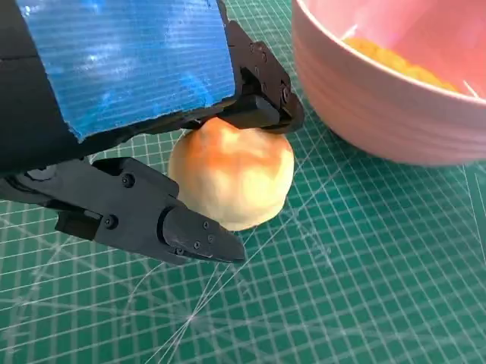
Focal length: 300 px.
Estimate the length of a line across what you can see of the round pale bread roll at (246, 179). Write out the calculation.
Physical span ≈ 5.8 cm
Edges: (169, 159), (288, 191)
Apparent span = √((288 - 169)² + (191 - 159)²) = 123 px
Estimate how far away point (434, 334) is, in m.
0.164
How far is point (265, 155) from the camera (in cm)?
13.6
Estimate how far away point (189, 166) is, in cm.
13.0
